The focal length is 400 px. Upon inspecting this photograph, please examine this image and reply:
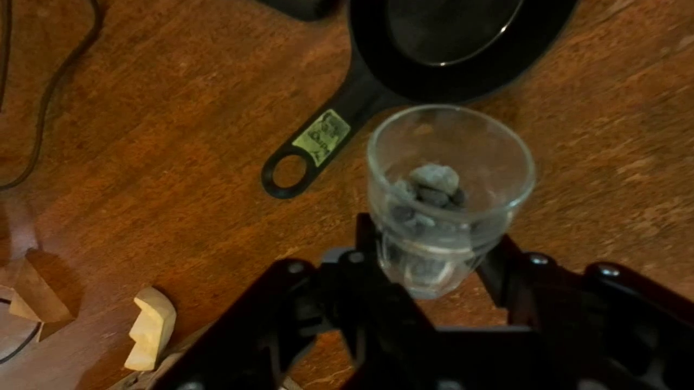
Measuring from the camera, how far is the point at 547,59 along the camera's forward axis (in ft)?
0.62

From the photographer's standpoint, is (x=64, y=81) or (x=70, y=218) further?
(x=70, y=218)

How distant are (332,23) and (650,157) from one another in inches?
6.90

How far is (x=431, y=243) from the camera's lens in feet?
0.42

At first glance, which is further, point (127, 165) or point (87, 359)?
point (87, 359)

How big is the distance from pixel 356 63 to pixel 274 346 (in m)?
0.12

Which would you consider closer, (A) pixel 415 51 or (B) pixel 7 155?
(A) pixel 415 51

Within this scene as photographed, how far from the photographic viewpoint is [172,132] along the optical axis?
236 mm

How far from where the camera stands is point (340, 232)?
0.25 m

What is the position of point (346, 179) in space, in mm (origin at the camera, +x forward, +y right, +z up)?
(233, -2, 10)

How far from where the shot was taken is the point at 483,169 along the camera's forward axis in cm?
14.3

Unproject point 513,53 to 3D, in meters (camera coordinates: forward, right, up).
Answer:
(0.169, 0.069, 0.061)

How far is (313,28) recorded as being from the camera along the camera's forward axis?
0.20 m

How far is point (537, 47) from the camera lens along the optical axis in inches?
6.18

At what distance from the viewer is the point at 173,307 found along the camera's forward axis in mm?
294

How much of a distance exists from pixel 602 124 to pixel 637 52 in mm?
35

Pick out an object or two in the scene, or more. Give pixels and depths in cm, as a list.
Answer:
- small black pot (434, 80): 18.5 cm

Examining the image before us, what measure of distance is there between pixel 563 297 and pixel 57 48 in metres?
0.27
